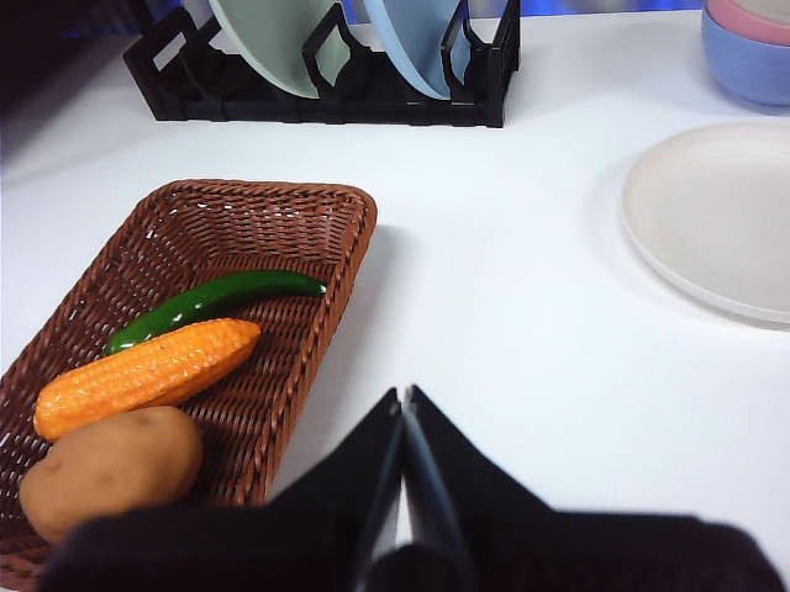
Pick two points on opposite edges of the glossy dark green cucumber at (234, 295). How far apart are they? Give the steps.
Real span ≈ 12.6 cm
Edges: (126, 325), (308, 275)
Span in the image = √((308 − 126)² + (325 − 275)²) = 189 px
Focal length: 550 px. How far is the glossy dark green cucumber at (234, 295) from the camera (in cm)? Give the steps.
Depth = focal length × real span ÷ span in the image = 550 × 12.6 ÷ 189 = 36.7 cm
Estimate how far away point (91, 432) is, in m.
0.298
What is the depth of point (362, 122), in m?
0.601
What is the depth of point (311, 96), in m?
0.592
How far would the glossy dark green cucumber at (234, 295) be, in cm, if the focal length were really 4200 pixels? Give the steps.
Depth = focal length × real span ÷ span in the image = 4200 × 12.6 ÷ 189 = 280.0 cm
